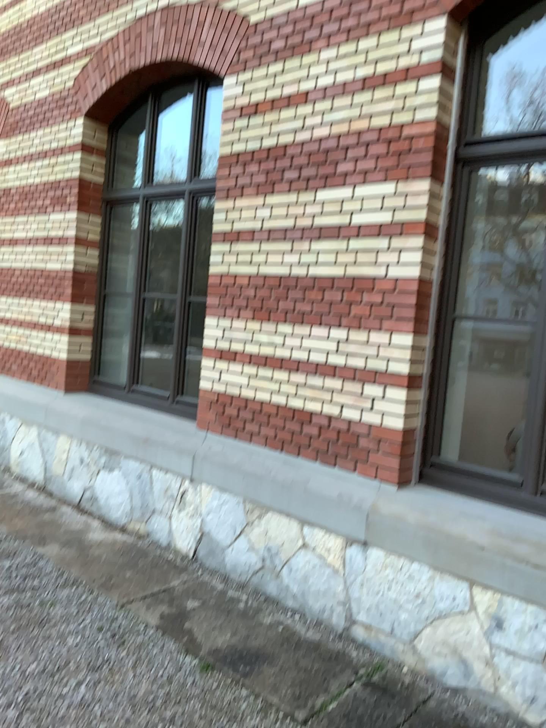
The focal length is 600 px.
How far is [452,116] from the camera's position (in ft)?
9.84

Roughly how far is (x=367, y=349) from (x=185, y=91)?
8.85 feet

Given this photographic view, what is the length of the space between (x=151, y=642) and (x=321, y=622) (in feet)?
2.87

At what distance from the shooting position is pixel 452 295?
3395mm

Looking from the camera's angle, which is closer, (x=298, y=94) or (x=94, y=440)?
(x=298, y=94)

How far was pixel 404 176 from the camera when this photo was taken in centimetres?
307

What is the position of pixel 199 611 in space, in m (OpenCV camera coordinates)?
(-0.39, 1.38, 3.26)

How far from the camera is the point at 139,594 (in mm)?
3385

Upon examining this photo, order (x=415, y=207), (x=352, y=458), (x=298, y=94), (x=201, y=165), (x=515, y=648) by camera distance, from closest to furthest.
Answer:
1. (x=515, y=648)
2. (x=415, y=207)
3. (x=352, y=458)
4. (x=298, y=94)
5. (x=201, y=165)

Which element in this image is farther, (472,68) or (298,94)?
(298,94)

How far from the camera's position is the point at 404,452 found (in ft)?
10.2

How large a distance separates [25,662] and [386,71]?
3.38 m

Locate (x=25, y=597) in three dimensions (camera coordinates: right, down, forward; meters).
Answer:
(-1.32, 1.29, 3.22)

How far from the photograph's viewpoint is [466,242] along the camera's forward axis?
3324mm

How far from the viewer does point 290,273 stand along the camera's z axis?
357 centimetres

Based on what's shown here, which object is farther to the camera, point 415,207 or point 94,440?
point 94,440

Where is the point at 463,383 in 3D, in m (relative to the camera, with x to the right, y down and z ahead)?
(1.19, 0.17, 3.74)

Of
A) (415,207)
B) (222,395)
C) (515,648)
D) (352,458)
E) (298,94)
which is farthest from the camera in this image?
(222,395)

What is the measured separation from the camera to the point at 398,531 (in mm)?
2979

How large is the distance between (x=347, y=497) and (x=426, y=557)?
51 cm

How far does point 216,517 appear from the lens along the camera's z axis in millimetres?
3816

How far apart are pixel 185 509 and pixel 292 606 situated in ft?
3.25

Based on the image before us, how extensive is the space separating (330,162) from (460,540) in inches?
82.8
